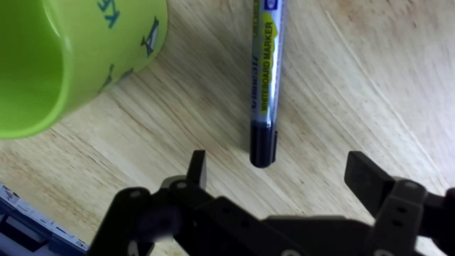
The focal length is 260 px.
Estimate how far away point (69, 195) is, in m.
0.26
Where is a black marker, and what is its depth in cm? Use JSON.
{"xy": [267, 89], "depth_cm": 16.0}
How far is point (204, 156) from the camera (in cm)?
14.7
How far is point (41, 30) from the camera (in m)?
0.16
